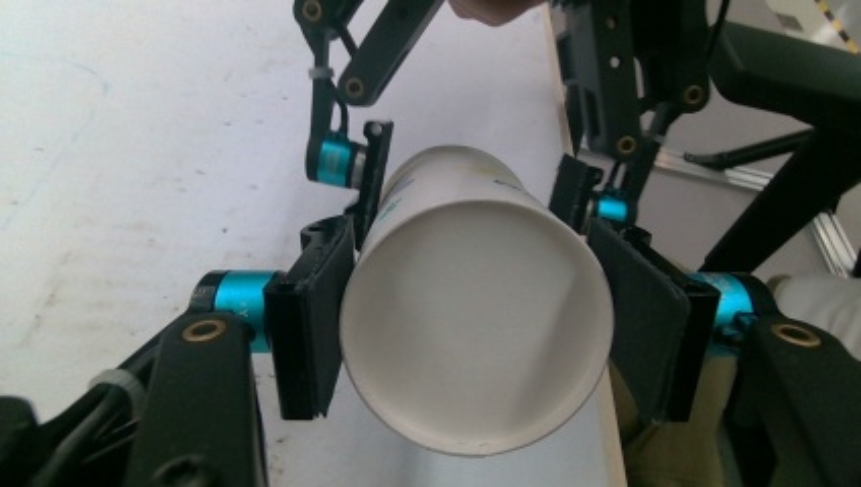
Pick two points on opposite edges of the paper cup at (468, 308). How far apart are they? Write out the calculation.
Actual size ≈ 5.1 cm
Edges: (372, 408), (556, 219)
Size in pixels = √((556 − 372)² + (408 − 219)²) = 264 px
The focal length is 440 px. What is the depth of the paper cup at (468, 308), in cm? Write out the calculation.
Distance = focal length × actual size ÷ size in pixels = 440 × 5.1 ÷ 264 = 8.5 cm
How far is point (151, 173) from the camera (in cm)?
24.9
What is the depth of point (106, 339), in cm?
19.5
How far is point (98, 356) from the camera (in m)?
0.191
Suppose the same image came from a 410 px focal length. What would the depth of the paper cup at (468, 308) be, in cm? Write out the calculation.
Distance = focal length × actual size ÷ size in pixels = 410 × 5.1 ÷ 264 = 7.9 cm
